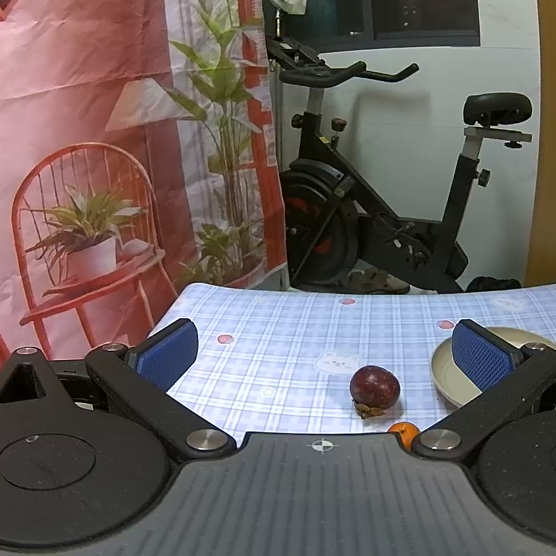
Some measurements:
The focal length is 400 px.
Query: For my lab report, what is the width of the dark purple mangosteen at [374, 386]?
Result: 0.058 meters.
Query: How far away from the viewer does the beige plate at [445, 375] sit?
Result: 0.478 meters.
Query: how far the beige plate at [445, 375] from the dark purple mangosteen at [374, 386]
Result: 0.118 meters.
